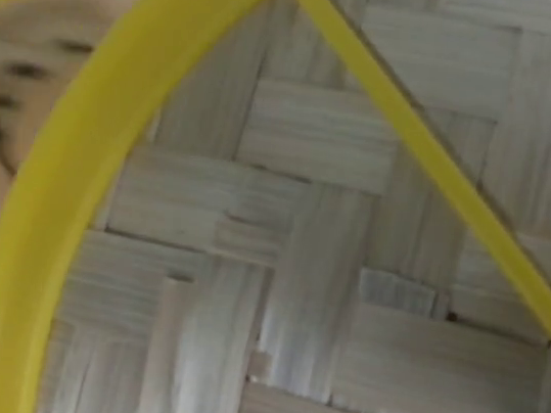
Order pixel (404, 184) and pixel (101, 5) by distance to the camera: which is closest? Of pixel (404, 184) and pixel (101, 5), the shallower in depth is pixel (404, 184).
camera to pixel (312, 284) distance pls
Measure in centimeters. Relative to the camera, pixel (312, 284) sits at a depth of 14.8 cm.
distance from pixel (309, 162) to pixel (404, 184) in centimeters? A string stretched from pixel (309, 162) to pixel (404, 184) would measure 1.6 cm.
Pixel (303, 44) — depth in centimeters? From where the picture was taken, pixel (303, 44) is about 15.7 cm away.
Give me the range from the camera to pixel (426, 284). Measure in centimeters. The distance between the lens and pixel (426, 284) is 14.4 cm.
Is pixel (296, 382) less than 6 cm away from where the picture was taken? no
